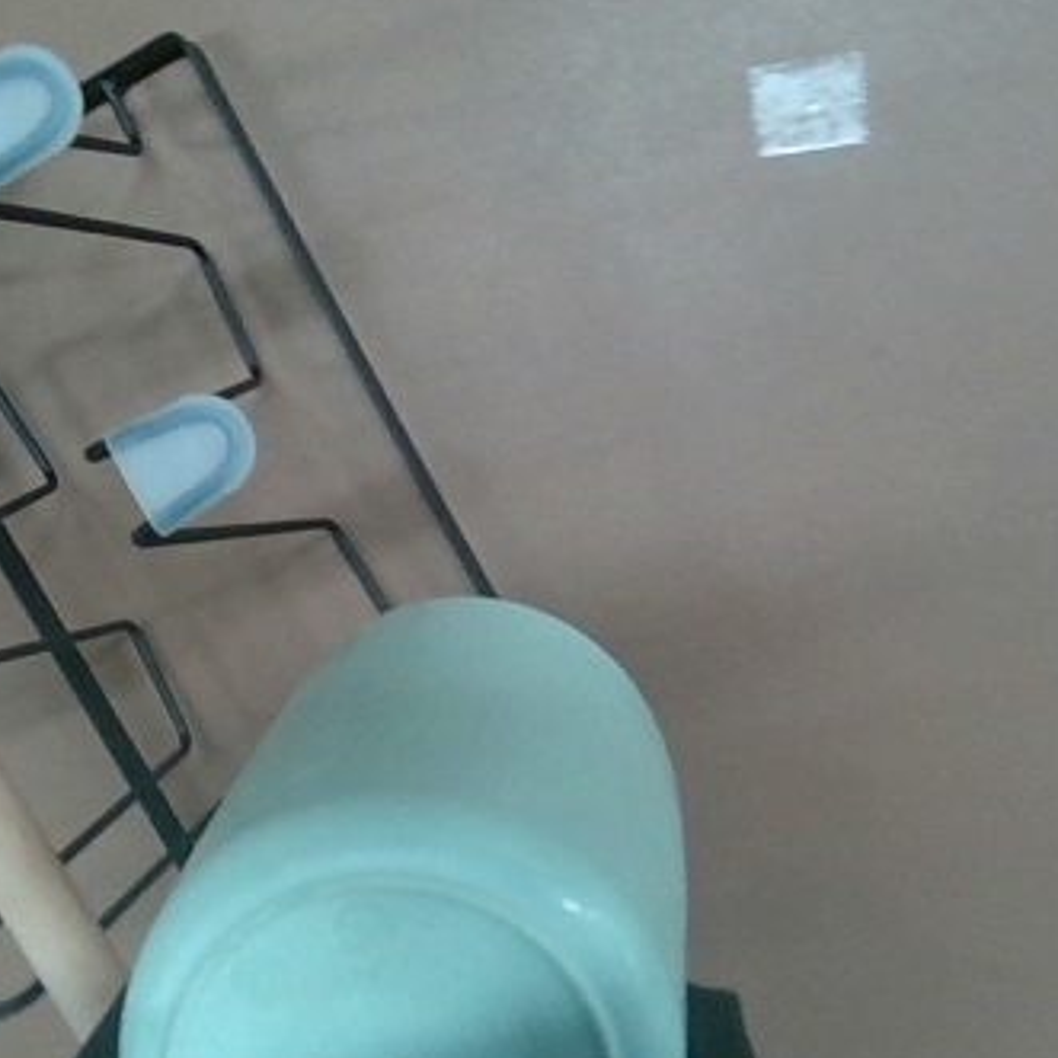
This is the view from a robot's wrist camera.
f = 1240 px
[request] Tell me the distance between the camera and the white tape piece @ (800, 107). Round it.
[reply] Somewhere near 0.34 meters.
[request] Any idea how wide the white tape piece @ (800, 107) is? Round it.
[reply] I'd estimate 0.03 meters.
